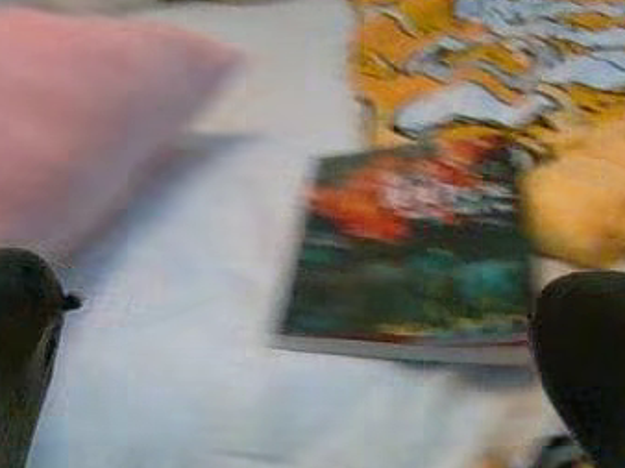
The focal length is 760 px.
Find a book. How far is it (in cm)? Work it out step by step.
Pixel: (413, 252)
Endpoints: (297, 245), (528, 252)
Apparent size = sqrt((528 - 297)^2 + (252 - 245)^2) = 231 px
True size: about 13.4 cm
Depth = focal length * true size / apparent size = 760 * 13.4 / 231 = 44.1 cm
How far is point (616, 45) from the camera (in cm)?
84.8
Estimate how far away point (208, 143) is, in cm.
67.0
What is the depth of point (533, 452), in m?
0.332
